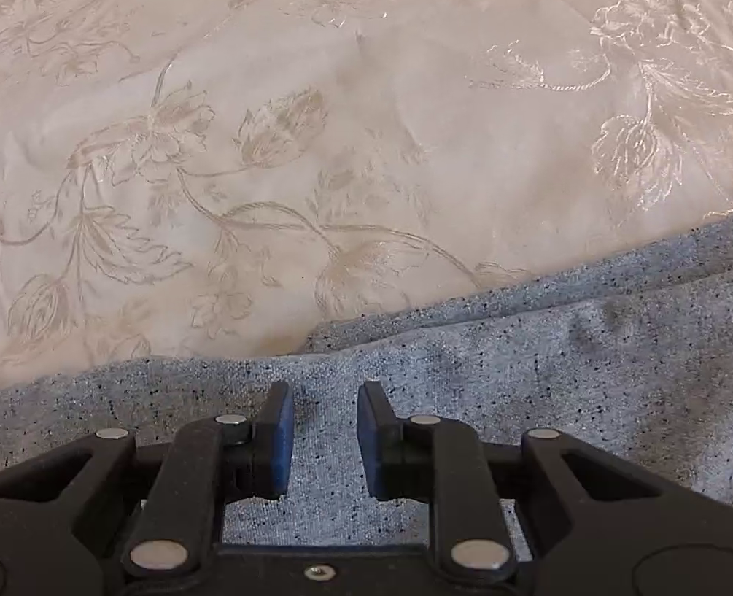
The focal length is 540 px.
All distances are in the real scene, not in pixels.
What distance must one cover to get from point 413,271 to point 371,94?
0.112 metres

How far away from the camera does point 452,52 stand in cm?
29.0

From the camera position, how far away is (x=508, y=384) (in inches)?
7.24

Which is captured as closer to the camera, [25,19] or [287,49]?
[287,49]

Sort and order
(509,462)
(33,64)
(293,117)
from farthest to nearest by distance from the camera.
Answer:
(33,64) → (293,117) → (509,462)

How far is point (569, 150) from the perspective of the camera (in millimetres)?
250

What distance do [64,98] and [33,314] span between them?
0.571 ft

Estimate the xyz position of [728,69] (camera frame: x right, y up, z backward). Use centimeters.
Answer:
(23.0, 13.6, -26.0)

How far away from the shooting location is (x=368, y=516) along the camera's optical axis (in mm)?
177

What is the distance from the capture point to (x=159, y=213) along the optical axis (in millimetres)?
271

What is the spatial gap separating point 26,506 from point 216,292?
0.189m

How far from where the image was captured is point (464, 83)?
0.911 feet

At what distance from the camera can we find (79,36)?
37.3cm

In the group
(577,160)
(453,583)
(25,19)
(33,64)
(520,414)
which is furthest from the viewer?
(25,19)

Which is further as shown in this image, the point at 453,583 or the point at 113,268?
the point at 113,268

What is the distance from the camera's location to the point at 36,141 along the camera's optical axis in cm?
31.2

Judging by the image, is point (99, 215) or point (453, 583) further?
point (99, 215)

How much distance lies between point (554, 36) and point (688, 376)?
8.53 inches

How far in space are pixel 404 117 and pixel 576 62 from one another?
110 millimetres

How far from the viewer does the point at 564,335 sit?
0.617ft

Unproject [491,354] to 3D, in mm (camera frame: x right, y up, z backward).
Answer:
(44, -20, -188)

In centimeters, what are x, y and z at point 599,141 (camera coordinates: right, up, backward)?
(12.0, 7.7, -25.0)

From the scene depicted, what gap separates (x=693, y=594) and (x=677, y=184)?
235mm
